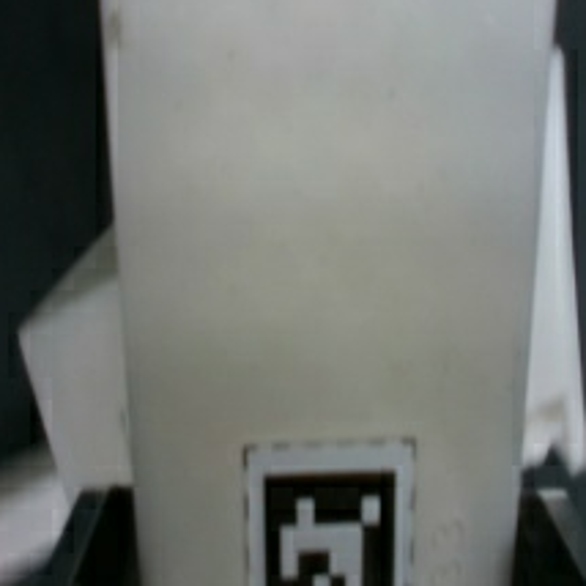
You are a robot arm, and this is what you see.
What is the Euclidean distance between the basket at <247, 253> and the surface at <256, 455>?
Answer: I can't see the basket here.
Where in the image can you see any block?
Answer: <316, 231>
